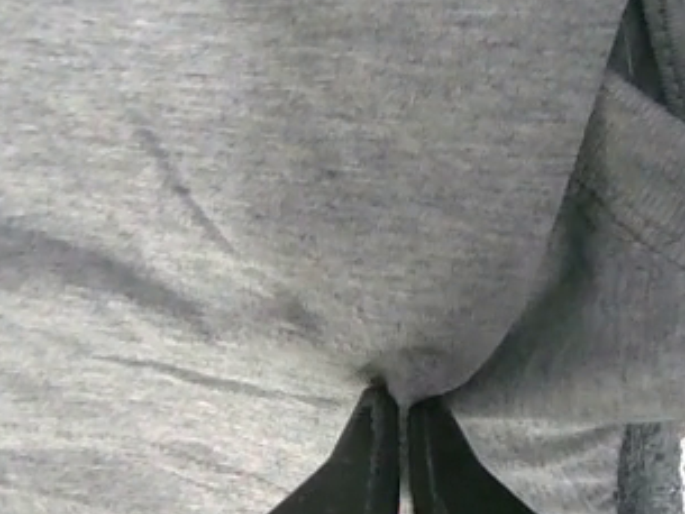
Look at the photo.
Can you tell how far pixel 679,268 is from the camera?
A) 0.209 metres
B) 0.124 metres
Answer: B)
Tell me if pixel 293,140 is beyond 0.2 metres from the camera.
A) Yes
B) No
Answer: B)
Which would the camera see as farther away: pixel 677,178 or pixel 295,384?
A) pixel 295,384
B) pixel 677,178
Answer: A)
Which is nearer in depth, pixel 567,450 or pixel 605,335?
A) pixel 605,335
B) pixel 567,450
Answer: A)
